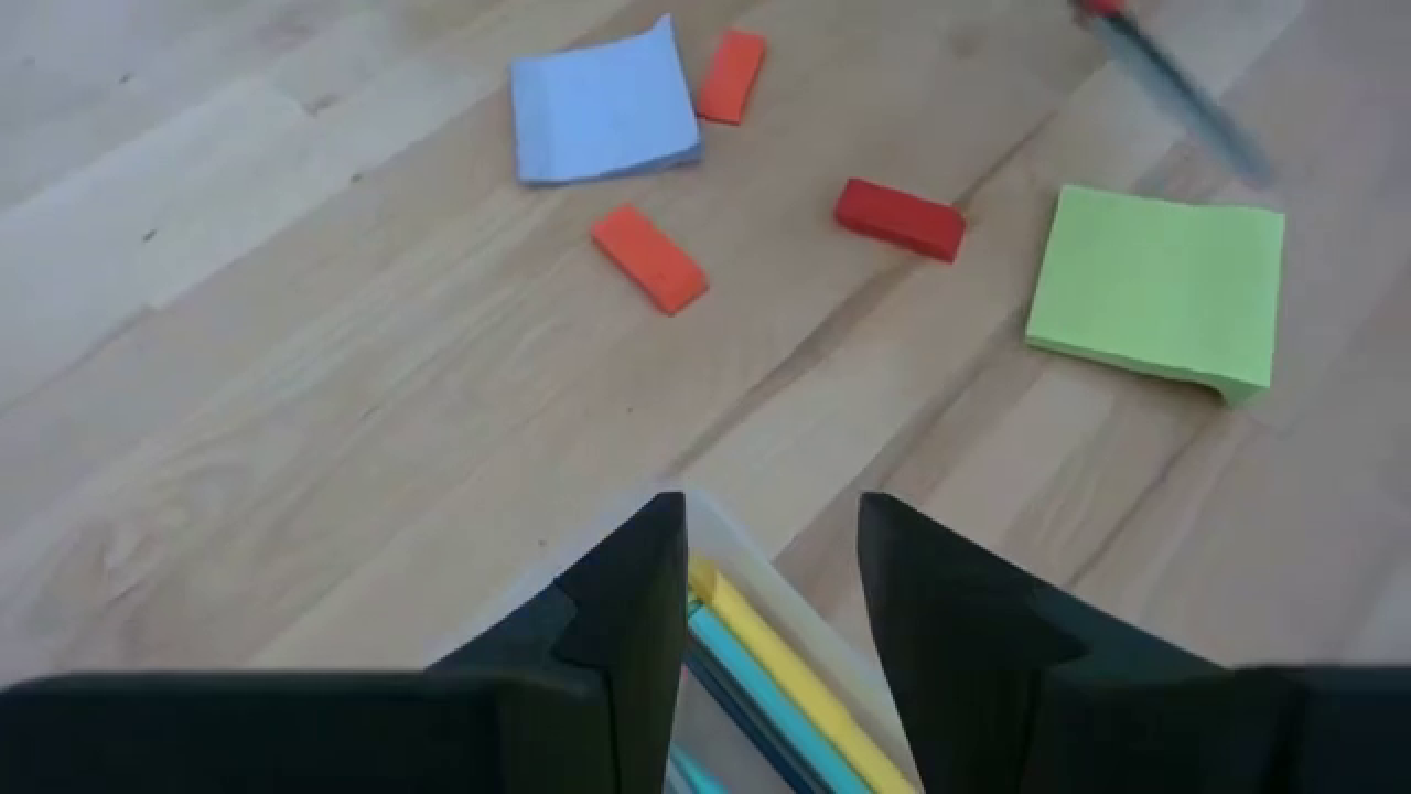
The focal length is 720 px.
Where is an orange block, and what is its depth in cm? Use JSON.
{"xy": [633, 243], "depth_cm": 27.4}
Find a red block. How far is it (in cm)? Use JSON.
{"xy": [885, 212], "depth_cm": 27.7}
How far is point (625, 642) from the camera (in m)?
0.07
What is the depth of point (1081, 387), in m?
0.25
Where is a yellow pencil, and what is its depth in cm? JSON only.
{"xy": [713, 587], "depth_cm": 21.2}
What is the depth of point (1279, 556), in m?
0.22
